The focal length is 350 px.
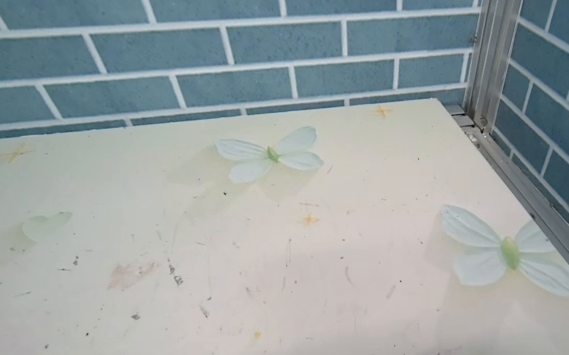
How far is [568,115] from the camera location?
0.31 m

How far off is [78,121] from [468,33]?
0.46m

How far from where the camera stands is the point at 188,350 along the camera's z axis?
22.1 cm

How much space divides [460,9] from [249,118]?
0.27m

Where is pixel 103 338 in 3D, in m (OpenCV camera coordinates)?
(-0.108, 0.094, 0.240)

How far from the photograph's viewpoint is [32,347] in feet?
0.80

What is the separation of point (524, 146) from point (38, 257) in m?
0.47

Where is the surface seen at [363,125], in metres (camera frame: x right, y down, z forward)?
(0.092, -0.055, 0.406)

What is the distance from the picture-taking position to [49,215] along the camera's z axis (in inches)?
13.77

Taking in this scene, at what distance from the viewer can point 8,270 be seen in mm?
304

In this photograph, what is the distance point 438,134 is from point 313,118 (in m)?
0.15

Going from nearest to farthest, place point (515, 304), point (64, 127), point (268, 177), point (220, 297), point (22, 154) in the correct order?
point (515, 304)
point (220, 297)
point (268, 177)
point (22, 154)
point (64, 127)

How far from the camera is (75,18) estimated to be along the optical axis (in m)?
0.42

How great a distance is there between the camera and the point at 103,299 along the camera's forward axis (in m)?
0.27

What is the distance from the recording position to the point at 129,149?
420 mm

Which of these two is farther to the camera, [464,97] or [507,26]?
[464,97]

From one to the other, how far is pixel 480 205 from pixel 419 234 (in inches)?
2.72

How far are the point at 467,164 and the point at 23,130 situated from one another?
478mm

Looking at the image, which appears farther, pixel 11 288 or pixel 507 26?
pixel 507 26

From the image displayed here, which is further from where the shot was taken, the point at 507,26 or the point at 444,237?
the point at 507,26

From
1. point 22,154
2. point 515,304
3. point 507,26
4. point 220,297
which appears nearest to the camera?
point 515,304

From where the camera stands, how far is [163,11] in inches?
16.20

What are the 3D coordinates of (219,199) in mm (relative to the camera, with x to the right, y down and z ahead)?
(-53, 20, 335)
